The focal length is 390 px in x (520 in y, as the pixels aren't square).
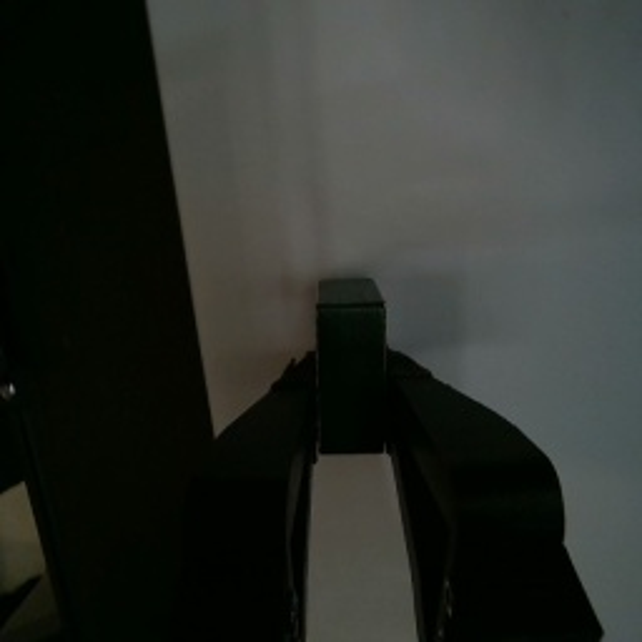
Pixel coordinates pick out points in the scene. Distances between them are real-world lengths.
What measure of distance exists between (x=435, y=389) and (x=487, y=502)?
0.036 m

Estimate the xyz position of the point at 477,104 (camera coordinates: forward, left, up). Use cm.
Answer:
(14.5, -5.7, 6.1)

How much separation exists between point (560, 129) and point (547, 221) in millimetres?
25

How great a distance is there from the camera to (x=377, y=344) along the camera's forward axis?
12.6cm

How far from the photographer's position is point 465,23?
0.141 metres

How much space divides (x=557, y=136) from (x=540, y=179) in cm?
1.2

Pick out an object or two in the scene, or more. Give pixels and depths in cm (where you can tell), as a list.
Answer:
- board (377,151): 15.2 cm
- roll (352,332)

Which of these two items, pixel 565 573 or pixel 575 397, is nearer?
pixel 565 573

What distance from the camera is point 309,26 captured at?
0.479 feet

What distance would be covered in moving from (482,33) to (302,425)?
124 mm

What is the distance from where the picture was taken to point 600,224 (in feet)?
0.486

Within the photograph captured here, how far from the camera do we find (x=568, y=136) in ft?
0.472

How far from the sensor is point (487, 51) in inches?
5.57

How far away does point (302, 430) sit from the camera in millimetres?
96

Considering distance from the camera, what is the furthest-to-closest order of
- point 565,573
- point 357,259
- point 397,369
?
1. point 357,259
2. point 397,369
3. point 565,573

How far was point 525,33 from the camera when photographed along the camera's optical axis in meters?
0.139

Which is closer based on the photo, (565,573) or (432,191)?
(565,573)

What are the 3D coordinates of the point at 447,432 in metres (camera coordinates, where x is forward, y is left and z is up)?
(0.086, -0.027, -0.018)
